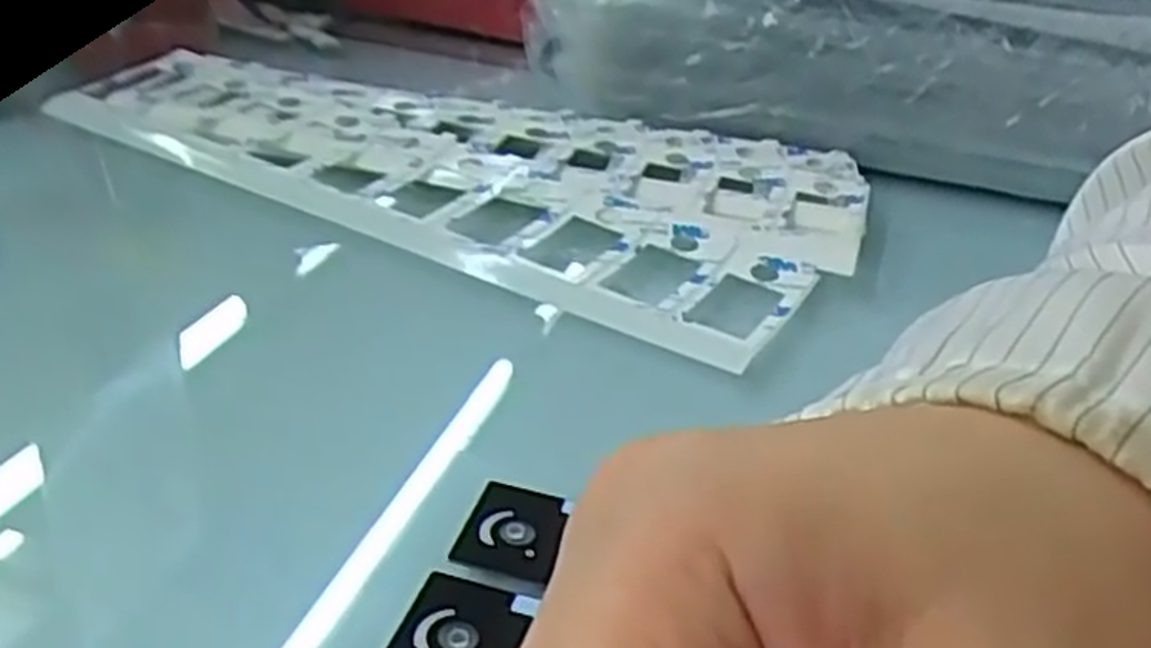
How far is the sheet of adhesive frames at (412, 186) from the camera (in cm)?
40.6
